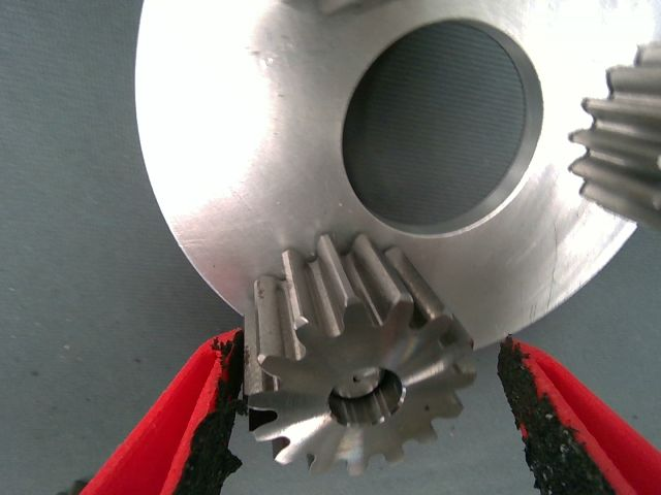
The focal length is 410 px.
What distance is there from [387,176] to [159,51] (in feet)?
0.186

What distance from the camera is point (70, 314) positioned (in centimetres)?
10.2

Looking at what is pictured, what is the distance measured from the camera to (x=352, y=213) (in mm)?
95

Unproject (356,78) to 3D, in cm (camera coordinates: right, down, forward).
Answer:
(0.4, -3.6, 8.2)

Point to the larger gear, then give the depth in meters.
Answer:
(356, 376), 0.084 meters

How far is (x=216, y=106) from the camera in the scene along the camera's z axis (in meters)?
0.079

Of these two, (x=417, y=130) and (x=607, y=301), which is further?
(x=607, y=301)

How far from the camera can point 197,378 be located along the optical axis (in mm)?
76

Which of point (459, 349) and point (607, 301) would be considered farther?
point (607, 301)

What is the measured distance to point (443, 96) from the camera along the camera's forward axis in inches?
3.73

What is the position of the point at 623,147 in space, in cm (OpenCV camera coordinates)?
(6.4, -2.3, 8.9)

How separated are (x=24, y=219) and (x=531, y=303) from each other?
0.132 m

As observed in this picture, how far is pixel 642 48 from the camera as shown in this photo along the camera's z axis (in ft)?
0.299

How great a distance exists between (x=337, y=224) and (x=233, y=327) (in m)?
0.044

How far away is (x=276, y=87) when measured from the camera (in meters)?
0.080

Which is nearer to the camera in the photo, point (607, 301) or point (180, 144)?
point (180, 144)

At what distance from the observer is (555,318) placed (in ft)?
0.453

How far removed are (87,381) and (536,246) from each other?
13.0 centimetres
